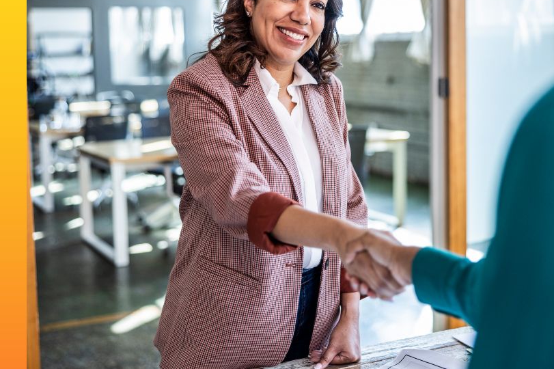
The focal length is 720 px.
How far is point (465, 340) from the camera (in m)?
1.628
